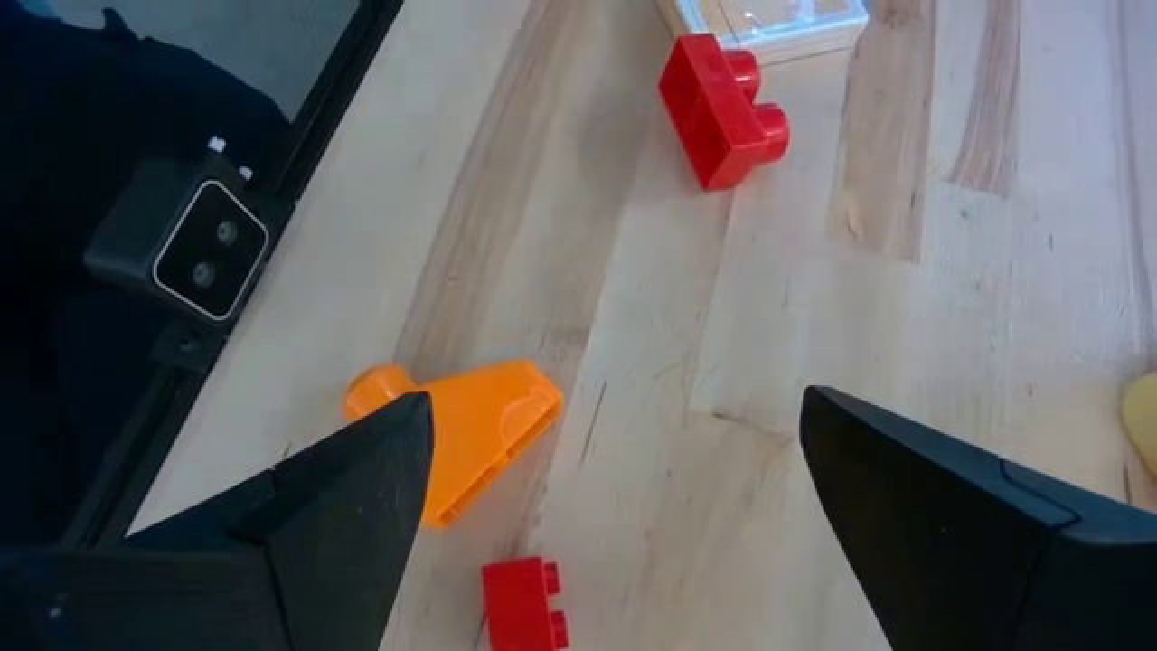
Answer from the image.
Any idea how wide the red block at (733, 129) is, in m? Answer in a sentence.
From the image, the width of the red block at (733, 129) is estimated at 0.043 m.
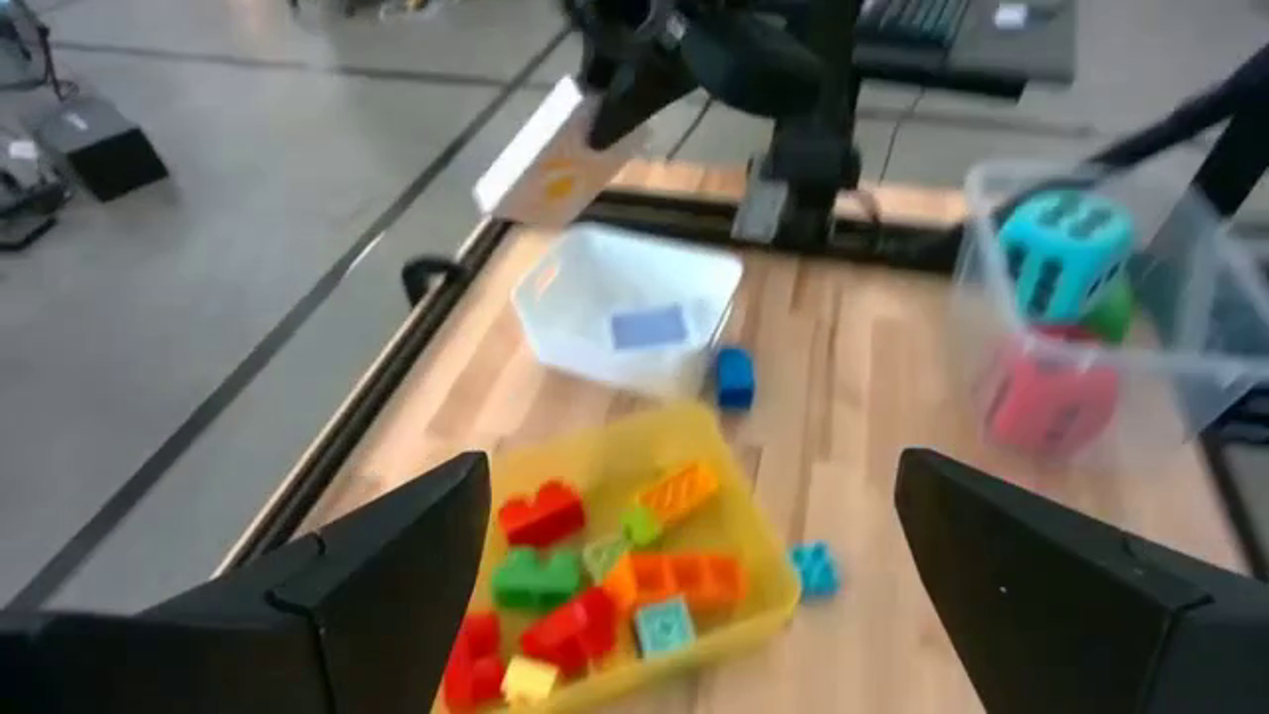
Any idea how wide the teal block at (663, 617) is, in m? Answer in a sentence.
From the image, the width of the teal block at (663, 617) is estimated at 0.038 m.
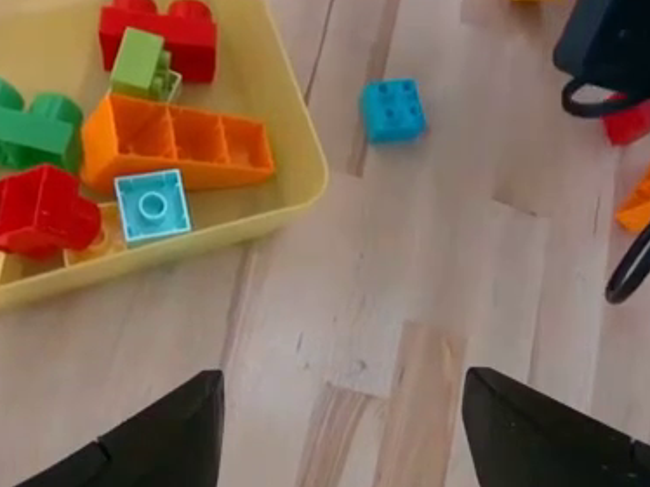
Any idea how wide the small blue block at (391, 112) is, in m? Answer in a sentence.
From the image, the width of the small blue block at (391, 112) is estimated at 0.037 m.
